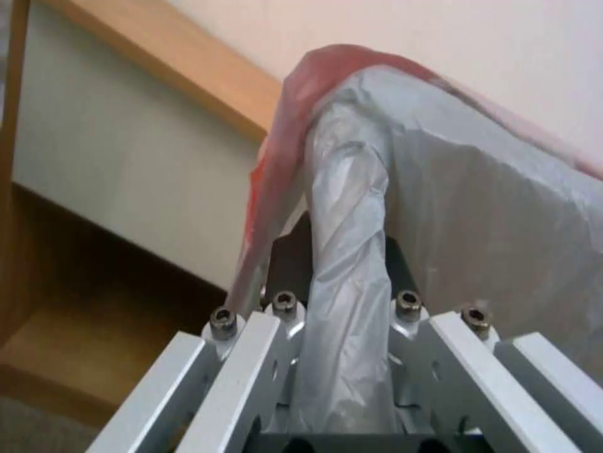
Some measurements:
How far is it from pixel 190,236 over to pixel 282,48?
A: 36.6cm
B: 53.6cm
A
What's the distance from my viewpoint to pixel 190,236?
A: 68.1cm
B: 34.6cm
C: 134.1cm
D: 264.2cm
B
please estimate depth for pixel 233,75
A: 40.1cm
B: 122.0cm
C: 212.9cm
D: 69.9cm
A
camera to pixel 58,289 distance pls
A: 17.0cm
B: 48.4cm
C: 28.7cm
B
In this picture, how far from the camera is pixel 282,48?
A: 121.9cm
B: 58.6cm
B
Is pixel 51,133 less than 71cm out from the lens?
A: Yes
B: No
A
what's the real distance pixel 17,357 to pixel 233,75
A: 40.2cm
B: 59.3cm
A
